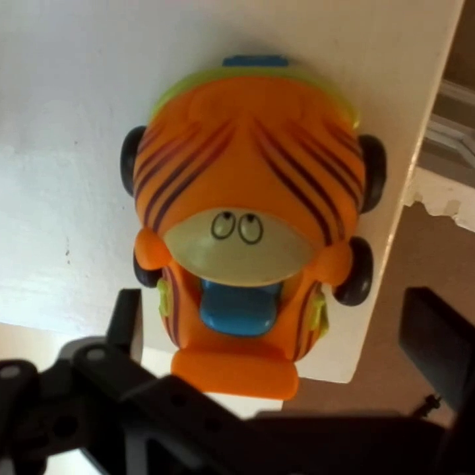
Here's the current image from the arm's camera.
Question: How wide does the orange toy car near (255, 175) measure?
(A) 0.071 m (B) 0.132 m
Answer: (A)

Question: how long is the orange toy car near (255, 175) actually, not in the image
(A) 0.220 m (B) 0.120 m (C) 0.036 m (D) 0.066 m
Answer: (B)

Question: Determine the distance from the dark wheel near (352, 292) to the orange toy car near (255, 175).
(A) 0.076 m (B) 0.049 m
Answer: (A)

